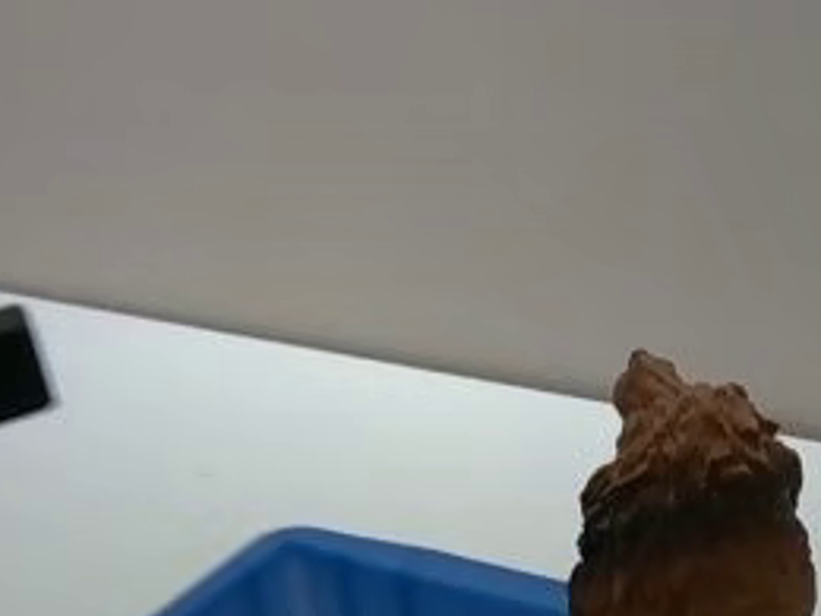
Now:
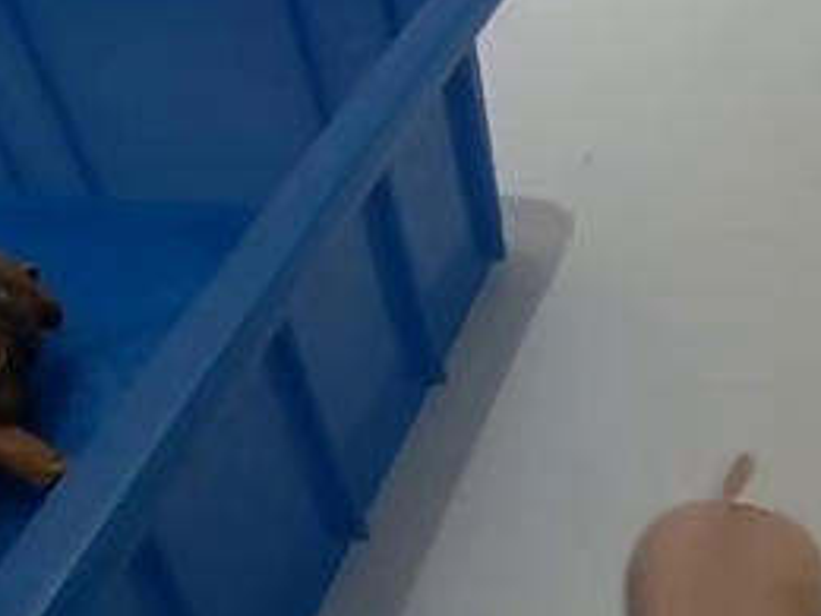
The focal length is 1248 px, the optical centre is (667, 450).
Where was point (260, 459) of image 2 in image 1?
out of view
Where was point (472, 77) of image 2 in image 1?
out of view
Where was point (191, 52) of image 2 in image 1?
out of view
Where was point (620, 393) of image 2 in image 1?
out of view
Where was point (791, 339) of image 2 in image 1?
out of view
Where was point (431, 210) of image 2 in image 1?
out of view
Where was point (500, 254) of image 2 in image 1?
out of view
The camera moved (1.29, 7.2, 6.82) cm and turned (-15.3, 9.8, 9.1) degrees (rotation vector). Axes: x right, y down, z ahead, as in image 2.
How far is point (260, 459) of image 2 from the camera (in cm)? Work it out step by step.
In image 1: out of view, so can't triangulate
Estimated depth: about 20.0 cm
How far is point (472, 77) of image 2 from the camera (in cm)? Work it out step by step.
In image 1: out of view, so can't triangulate
Estimated depth: about 26.7 cm
